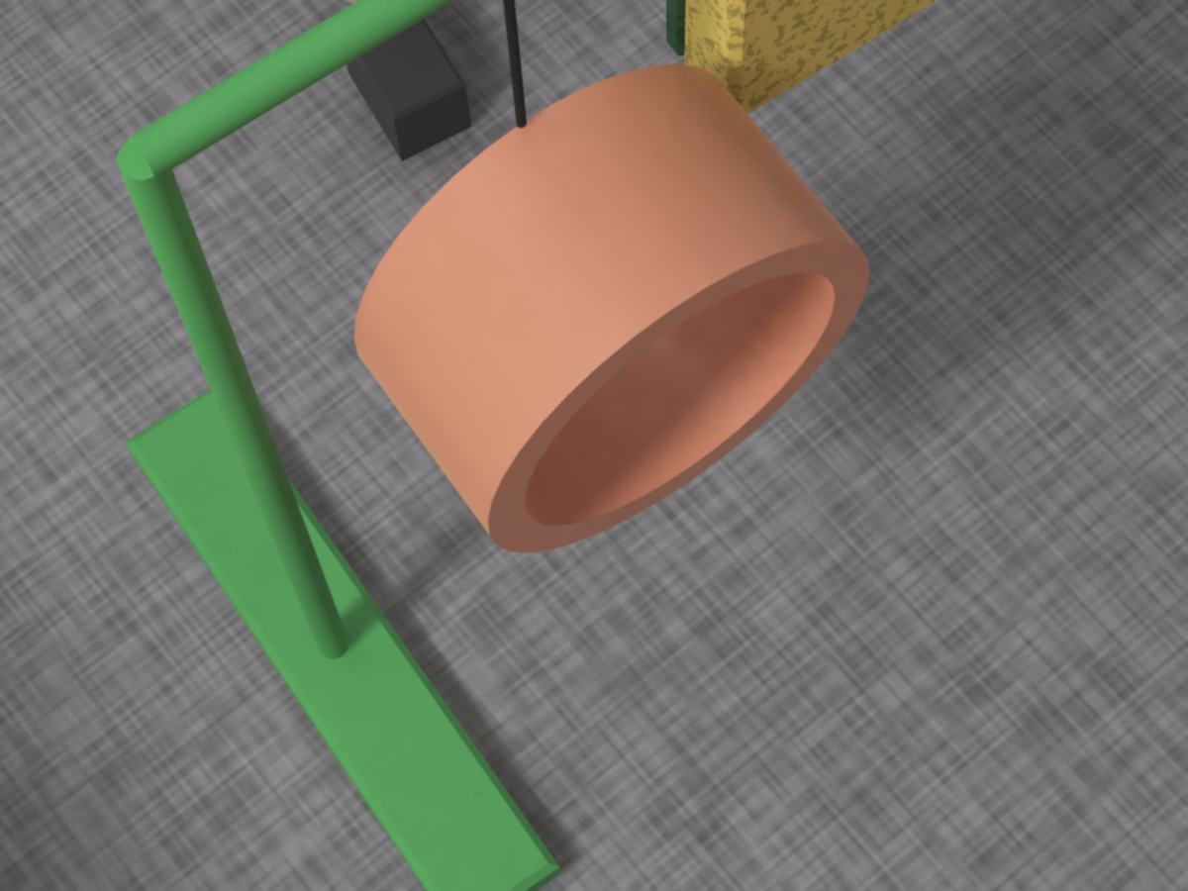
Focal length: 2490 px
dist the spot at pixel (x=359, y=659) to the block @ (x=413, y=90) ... 159 millimeters
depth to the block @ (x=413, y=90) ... 681 millimeters
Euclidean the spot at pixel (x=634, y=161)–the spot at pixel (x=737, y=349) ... 78 millimeters
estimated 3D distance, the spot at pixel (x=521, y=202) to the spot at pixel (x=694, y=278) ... 36 millimeters
